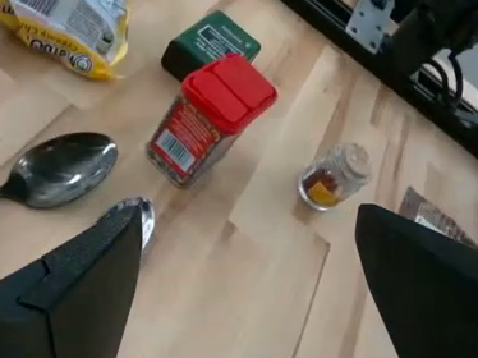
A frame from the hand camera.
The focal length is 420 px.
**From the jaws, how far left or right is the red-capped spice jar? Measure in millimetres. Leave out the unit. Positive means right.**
-17

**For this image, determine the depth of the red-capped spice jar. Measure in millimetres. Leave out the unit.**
261

